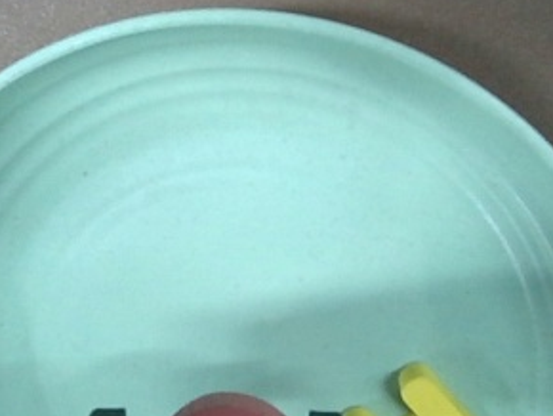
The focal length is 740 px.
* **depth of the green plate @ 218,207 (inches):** 7.5
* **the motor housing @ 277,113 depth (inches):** No motor housing in view.
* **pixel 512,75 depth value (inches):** 7.1
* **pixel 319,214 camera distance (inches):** 7.4
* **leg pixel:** Not found.
